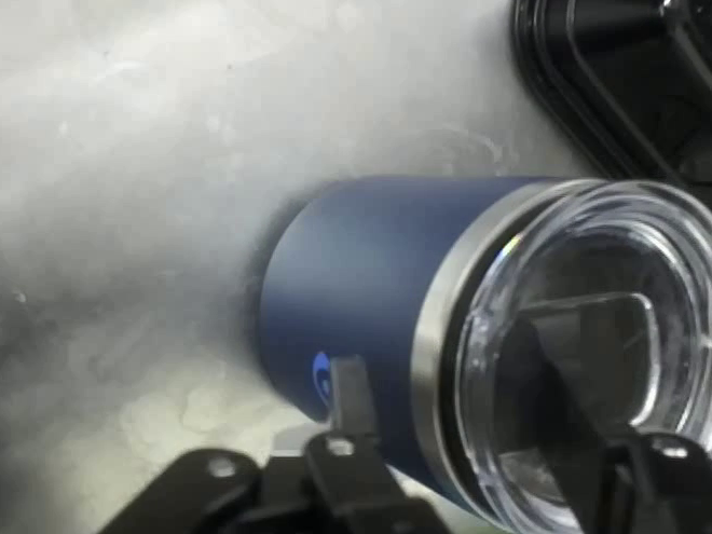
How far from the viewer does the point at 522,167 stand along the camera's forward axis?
30.9 cm

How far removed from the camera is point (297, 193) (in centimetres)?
26.3

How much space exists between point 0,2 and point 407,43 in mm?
129

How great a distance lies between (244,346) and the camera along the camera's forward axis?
260mm

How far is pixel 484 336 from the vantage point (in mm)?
173

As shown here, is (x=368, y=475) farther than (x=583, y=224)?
No

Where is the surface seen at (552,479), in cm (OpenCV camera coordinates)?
(4.5, 4.9, 18.1)

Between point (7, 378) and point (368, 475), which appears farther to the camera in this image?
point (7, 378)

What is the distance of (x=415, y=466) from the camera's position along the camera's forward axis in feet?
0.627

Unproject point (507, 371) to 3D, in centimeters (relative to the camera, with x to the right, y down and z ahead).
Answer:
(3.3, 2.3, 17.6)

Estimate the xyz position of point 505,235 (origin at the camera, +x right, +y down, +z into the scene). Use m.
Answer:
(0.033, -0.007, 0.179)

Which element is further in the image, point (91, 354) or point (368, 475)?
point (91, 354)

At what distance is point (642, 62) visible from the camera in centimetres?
28.6

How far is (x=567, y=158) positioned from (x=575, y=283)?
0.145 m

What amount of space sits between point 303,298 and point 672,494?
5.40 inches

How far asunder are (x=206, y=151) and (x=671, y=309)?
14.0 centimetres

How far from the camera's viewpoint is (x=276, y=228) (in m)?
0.261

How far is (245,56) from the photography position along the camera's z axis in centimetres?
24.9

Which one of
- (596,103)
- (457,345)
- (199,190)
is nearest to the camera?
(457,345)

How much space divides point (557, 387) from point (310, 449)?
0.066 meters

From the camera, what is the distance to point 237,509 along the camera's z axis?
11.0cm

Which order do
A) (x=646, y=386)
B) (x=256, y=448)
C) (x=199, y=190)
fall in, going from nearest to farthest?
(x=646, y=386)
(x=199, y=190)
(x=256, y=448)

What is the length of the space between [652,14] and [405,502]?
0.224m
